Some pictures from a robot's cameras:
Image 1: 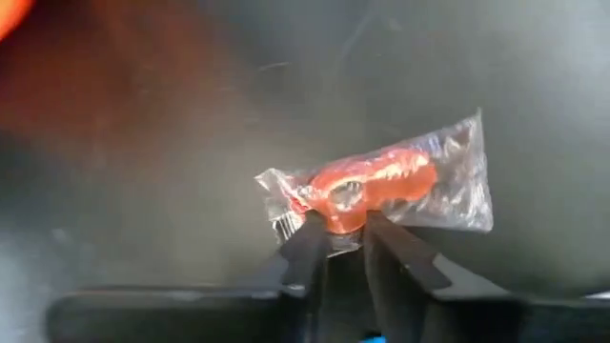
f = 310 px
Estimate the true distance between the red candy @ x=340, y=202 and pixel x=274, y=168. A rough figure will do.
3 centimetres.
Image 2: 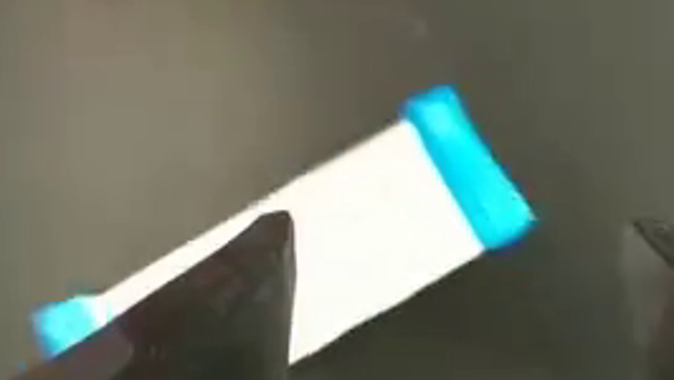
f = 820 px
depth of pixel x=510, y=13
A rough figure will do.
18 centimetres.
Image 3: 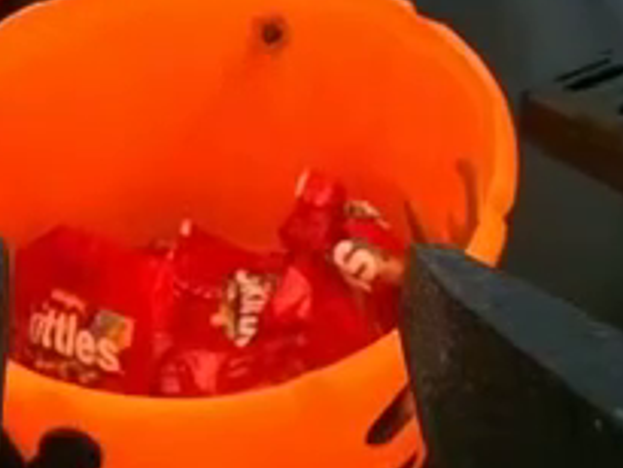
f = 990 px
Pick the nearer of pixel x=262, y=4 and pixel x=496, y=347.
Pixel x=496, y=347.
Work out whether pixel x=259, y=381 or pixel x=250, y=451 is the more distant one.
Pixel x=259, y=381.
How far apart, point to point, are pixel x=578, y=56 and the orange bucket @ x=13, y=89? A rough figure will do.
29 centimetres.
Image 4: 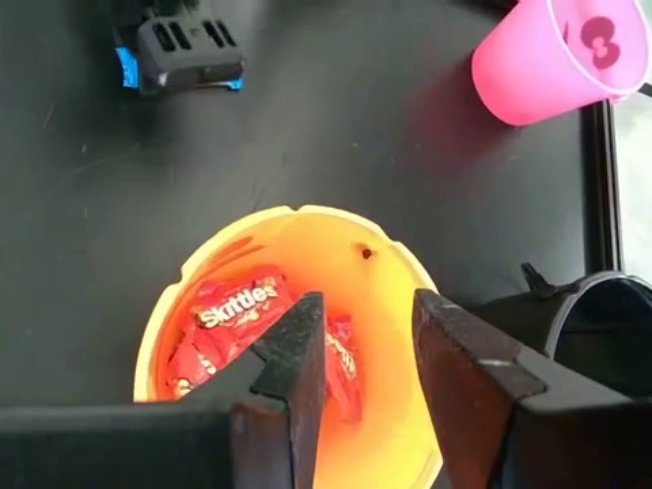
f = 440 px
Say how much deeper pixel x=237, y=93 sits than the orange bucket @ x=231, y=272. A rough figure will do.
10 centimetres.
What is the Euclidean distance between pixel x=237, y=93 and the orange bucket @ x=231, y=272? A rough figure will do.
18 centimetres.
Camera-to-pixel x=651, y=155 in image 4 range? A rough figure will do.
209 centimetres.
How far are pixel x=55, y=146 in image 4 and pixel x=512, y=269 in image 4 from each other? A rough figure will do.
43 centimetres.
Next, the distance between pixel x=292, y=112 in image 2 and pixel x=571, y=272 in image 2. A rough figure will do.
7 centimetres.
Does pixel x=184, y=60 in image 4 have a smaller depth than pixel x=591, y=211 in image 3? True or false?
True.
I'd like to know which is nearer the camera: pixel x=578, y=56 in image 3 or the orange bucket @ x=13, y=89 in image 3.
The orange bucket @ x=13, y=89 in image 3.
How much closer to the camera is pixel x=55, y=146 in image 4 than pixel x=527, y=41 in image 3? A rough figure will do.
19 centimetres.
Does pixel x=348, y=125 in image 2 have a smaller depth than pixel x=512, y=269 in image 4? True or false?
True.
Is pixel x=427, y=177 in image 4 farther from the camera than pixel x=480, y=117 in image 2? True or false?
True.
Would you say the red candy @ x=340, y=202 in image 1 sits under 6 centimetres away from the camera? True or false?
False.
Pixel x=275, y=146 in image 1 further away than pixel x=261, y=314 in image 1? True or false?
True.
